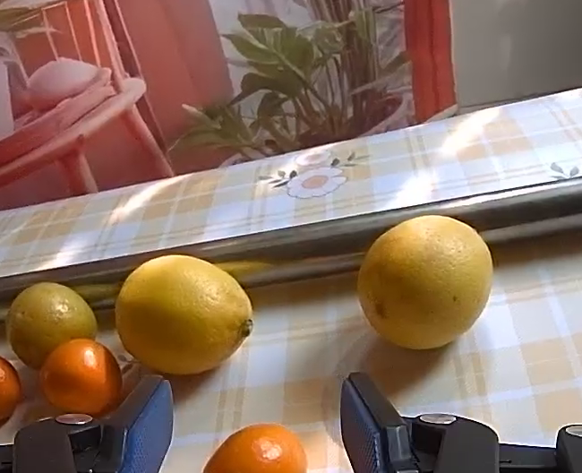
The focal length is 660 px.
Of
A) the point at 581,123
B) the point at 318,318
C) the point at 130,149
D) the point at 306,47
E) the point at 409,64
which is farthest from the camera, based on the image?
the point at 409,64

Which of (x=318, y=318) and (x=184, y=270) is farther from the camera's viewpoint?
(x=318, y=318)

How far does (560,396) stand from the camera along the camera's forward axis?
0.817 feet

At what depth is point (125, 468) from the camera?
9.3cm

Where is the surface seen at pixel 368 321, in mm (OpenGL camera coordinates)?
(33, -36, -282)

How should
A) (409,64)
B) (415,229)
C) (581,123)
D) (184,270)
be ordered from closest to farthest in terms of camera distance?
(415,229) → (184,270) → (581,123) → (409,64)

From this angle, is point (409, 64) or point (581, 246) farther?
point (409, 64)

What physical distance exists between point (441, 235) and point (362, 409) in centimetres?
16.4

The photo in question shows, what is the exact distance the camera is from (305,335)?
1.033 feet

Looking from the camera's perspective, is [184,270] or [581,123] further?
[581,123]

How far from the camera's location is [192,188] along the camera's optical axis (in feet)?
1.516

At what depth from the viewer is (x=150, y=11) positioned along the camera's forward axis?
2.442 ft

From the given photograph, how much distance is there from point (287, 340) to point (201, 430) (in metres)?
0.061

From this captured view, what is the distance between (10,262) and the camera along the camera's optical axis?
1.424ft

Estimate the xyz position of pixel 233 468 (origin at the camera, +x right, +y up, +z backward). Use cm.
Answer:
(-2.0, -8.2, -22.6)

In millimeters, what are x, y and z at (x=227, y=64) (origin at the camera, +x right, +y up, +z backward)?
(-79, 218, -827)

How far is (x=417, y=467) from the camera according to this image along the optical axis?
9.8cm

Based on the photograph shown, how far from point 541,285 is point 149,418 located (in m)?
0.235

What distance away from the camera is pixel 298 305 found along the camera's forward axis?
1.087 feet

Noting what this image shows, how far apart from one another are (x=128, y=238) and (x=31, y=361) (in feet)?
0.427

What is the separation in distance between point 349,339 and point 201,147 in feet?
1.943

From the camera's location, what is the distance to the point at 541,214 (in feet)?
1.025

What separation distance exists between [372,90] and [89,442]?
895 mm
